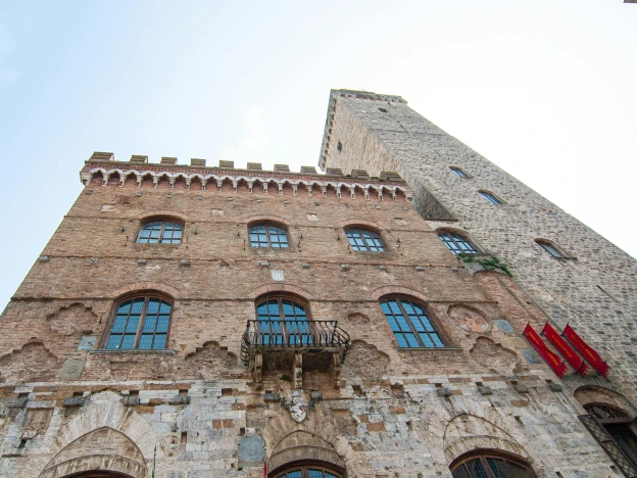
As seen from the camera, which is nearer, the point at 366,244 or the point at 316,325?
the point at 316,325

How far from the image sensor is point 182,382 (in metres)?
7.79

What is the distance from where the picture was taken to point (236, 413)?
747cm

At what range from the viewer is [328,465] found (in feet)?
23.5

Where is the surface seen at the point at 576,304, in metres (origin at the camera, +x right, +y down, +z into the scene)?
(6.96, 1.78, 12.57)

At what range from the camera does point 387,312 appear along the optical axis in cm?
1073

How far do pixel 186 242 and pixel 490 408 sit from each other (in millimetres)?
7906

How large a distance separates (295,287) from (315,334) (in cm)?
199

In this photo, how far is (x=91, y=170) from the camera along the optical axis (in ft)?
44.0

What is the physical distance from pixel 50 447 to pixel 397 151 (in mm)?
17432

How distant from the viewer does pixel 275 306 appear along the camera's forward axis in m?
10.2

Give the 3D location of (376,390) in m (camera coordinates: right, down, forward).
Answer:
(1.07, 2.85, 8.45)

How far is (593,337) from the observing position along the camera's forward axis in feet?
37.7

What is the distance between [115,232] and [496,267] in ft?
35.1

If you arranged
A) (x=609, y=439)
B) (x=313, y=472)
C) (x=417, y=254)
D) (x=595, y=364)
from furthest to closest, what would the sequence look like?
(x=417, y=254)
(x=595, y=364)
(x=609, y=439)
(x=313, y=472)

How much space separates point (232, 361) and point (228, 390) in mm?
707

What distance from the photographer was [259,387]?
7.93 m

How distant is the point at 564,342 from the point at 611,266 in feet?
18.9

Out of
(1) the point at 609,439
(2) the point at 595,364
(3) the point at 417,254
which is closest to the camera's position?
(1) the point at 609,439

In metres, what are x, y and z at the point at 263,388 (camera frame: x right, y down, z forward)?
(-0.99, 2.70, 7.97)

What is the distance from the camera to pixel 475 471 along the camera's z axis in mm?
7649

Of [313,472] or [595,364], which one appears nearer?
[313,472]

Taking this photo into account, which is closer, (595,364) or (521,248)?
(595,364)
